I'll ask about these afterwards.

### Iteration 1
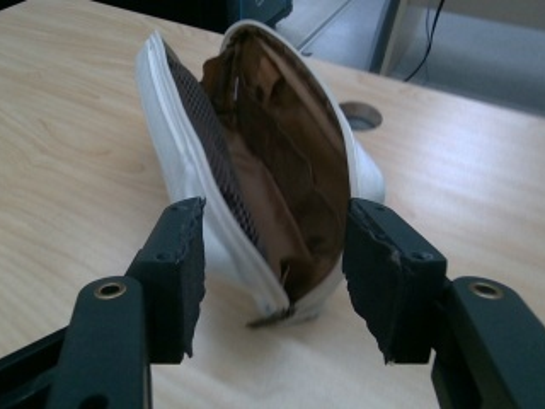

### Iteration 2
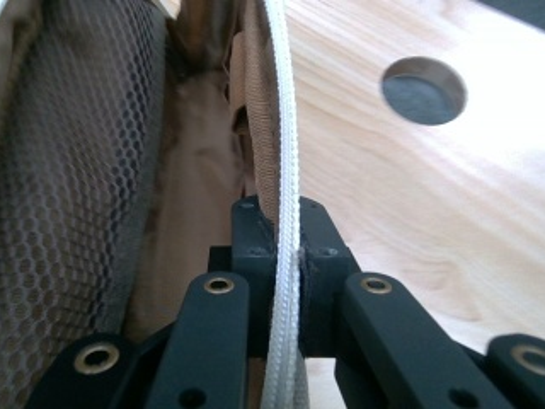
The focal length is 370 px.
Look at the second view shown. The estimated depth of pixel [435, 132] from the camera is 22 centimeters.
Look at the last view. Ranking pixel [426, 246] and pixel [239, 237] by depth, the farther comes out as pixel [426, 246].
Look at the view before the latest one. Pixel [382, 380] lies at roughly 21 centimeters from the camera.
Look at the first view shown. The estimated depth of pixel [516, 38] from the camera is 194 centimeters.
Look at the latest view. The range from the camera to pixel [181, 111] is 21 centimeters.
